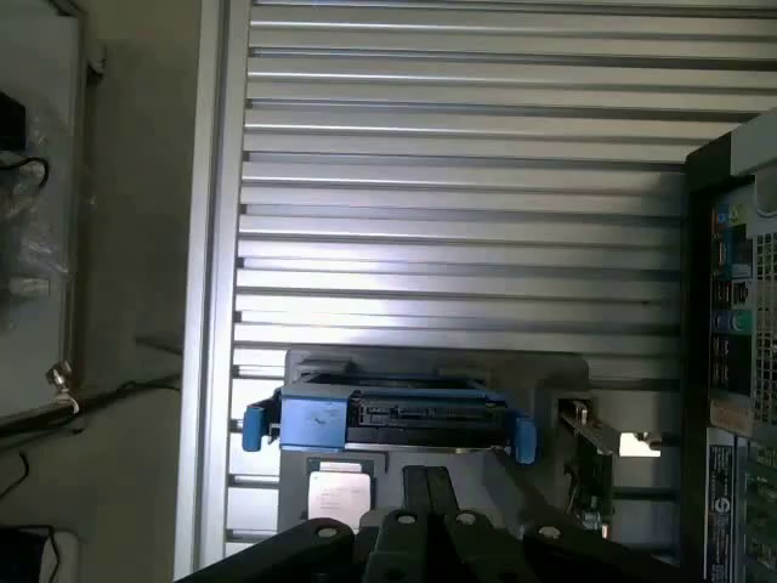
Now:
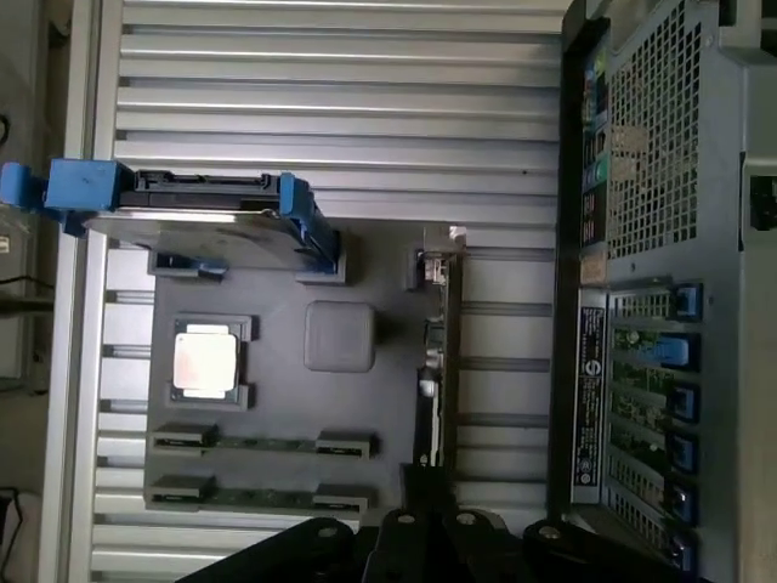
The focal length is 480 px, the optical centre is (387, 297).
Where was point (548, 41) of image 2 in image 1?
[667, 171]
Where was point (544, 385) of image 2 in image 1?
[670, 516]
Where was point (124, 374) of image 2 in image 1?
[250, 504]
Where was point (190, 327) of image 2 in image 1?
[322, 465]
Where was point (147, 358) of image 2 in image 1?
[275, 487]
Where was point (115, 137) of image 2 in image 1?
[236, 264]
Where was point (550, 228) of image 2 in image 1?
[673, 359]
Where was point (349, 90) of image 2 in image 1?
[471, 219]
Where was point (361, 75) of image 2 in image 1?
[483, 204]
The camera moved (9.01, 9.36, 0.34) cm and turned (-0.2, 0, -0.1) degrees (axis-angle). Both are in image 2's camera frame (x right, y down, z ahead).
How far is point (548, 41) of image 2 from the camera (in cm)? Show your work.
Match in image 1: (667, 171)
Lens distortion: small
With the camera's turn undone = (667, 171) rotated by (0.2, 0, 0.1) degrees = (667, 170)
Disparity in y = 170 - 41 = 129 px
Pixels from centre = 170 - 297 = -127 px
Depth = (focal length × move down - pixels from centre × move ahead) / disparity = (480 × 9.36 - (-127) × 0.34) / 129 = (4492.8 - (-43.18)) / 129 = 4535.98 / 129 = 35.2 cm
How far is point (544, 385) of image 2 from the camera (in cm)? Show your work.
Match in image 1: (670, 516)
Lens distortion: small
With the camera's turn undone = (670, 516) rotated by (0.2, 0, 0.1) degrees = (669, 514)
Disparity in y = 514 - 385 = 129 px
Pixels from centre = 514 - 297 = 217 px
Depth = (focal length × move down - pixels from centre × move ahead) / disparity = (480 × 9.36 - 217 × 0.34) / 129 = (4492.8 - 73.78) / 129 = 4419.02 / 129 = 34.3 cm
